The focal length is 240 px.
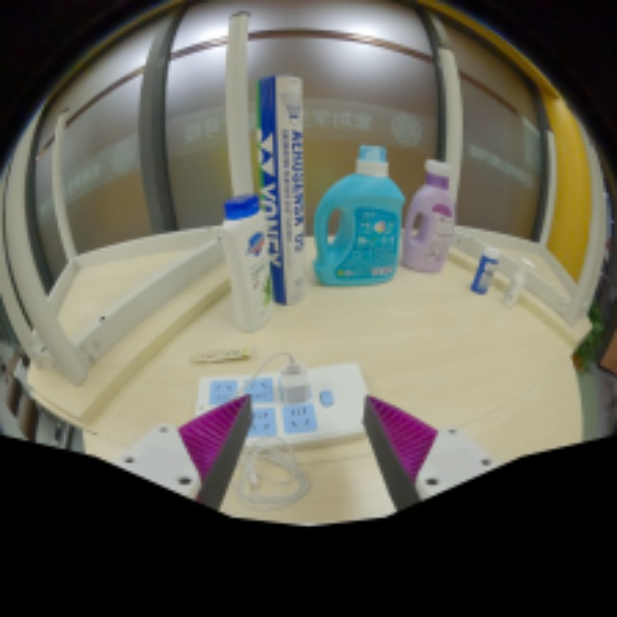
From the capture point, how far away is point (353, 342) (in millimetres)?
368

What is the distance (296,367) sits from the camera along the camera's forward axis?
0.242 metres

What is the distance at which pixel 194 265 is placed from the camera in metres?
0.450

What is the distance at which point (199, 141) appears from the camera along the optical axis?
556mm

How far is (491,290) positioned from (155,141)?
1048 millimetres

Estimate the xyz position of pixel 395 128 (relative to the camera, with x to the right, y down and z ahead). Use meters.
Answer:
(0.286, -0.594, 0.589)

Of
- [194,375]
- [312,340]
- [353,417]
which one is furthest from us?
[312,340]

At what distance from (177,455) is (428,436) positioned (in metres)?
0.114

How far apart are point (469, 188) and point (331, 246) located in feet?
2.471

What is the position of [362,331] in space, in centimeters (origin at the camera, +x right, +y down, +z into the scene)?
(8.7, 4.0, 38.7)

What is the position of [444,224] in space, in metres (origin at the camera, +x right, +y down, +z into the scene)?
(0.307, -0.188, 0.458)

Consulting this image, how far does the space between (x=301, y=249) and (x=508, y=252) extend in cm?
86.7

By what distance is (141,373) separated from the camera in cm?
30.2

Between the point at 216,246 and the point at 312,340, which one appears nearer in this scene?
the point at 312,340

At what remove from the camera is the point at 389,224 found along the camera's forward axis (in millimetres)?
414

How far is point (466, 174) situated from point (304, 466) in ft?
3.461

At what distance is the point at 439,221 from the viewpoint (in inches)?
17.97

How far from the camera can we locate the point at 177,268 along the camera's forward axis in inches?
16.18

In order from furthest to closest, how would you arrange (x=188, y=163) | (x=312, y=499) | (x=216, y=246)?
(x=188, y=163)
(x=216, y=246)
(x=312, y=499)

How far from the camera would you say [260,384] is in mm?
272

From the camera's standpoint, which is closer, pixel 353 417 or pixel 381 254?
pixel 353 417

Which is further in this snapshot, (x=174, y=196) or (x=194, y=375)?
(x=174, y=196)

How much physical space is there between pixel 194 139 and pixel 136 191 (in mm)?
282
